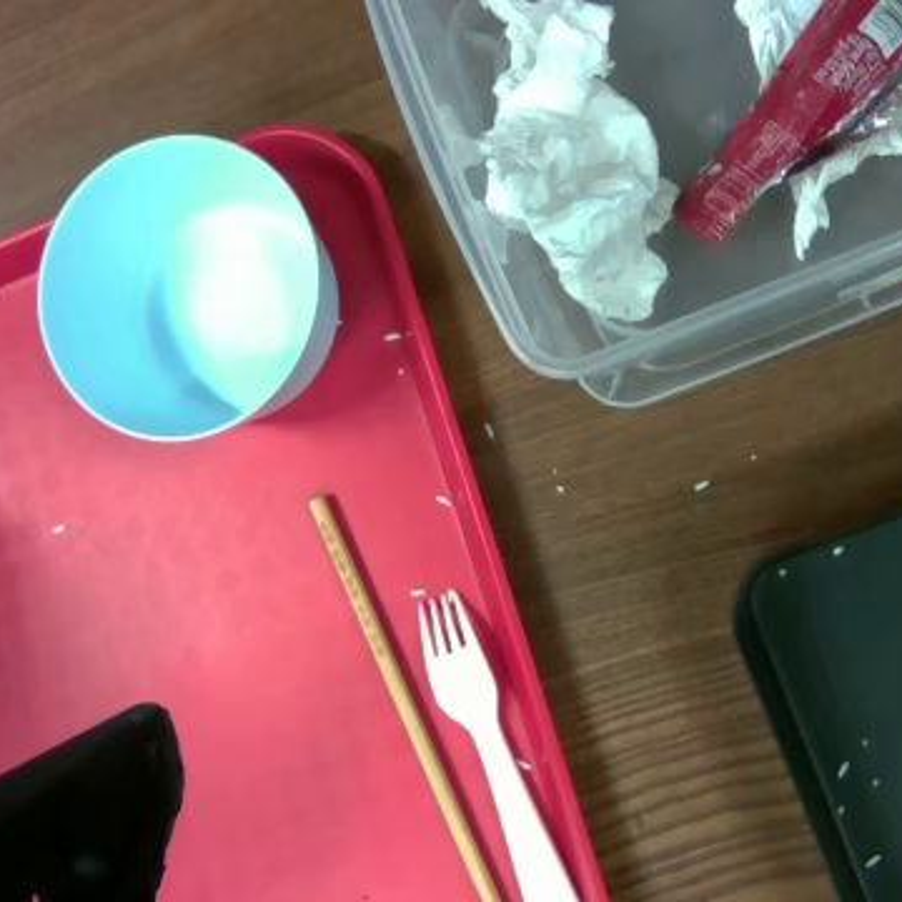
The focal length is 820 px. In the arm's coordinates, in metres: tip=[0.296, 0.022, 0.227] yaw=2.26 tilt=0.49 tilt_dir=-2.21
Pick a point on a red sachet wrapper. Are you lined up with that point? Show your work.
Red sachet wrapper: pixel (840, 73)
Where the gripper would land: (646, 564)
Offset right in the picture: about 0.071 m
Offset up in the picture: about 0.180 m
Picture right, in the arm's axes = (cos(yaw), sin(yaw)) = (cos(2.26), sin(2.26)) = (-0.636, 0.772)
Picture up, in the arm's axes = (-sin(yaw), cos(yaw)) = (-0.772, -0.636)
Move = offset right * picture right + offset up * picture up = 0.071 * (-0.636, 0.772) + 0.180 * (-0.772, -0.636) = (-0.184, -0.060) m
New position = tip + move = (0.296, 0.022) + (-0.184, -0.060) = (0.112, -0.038) m
Length of the move = sqrt((-0.184)^2 + (-0.060)^2) = 0.194 m
Lined up (within 0.02 m)? 0.194 >= 0.02, so no
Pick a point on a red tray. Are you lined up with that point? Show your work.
Red tray: pixel (73, 625)
Where the gripper would land: (646, 564)
Offset right in the picture: about -0.257 m
Offset up in the picture: about -0.033 m
Picture right, in the arm's axes = (cos(yaw), sin(yaw)) = (cos(2.26), sin(2.26)) = (-0.636, 0.772)
Picture up, in the arm's axes = (-sin(yaw), cos(yaw)) = (-0.772, -0.636)
Move = offset right * picture right + offset up * picture up = -0.257 * (-0.636, 0.772) + (-0.033) * (-0.772, -0.636) = (0.189, -0.177) m
New position = tip + move = (0.296, 0.022) + (0.189, -0.177) = (0.485, -0.155) m
Length of the move = sqrt(0.189^2 + (-0.177)^2) = 0.259 m
Lined up (within 0.02 m)? 0.259 >= 0.02, so no
